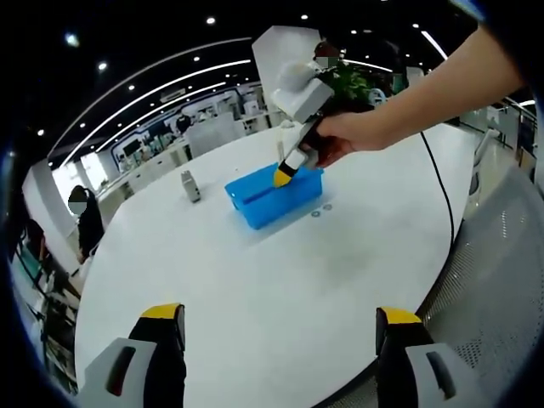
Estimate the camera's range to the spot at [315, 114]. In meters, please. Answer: 0.199 m
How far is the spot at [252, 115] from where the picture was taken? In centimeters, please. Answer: 285.4 cm
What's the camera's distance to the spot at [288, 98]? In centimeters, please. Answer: 18.9 cm
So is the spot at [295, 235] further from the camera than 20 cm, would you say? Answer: Yes
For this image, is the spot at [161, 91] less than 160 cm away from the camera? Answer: No
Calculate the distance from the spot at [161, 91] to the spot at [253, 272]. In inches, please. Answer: 222.2 in
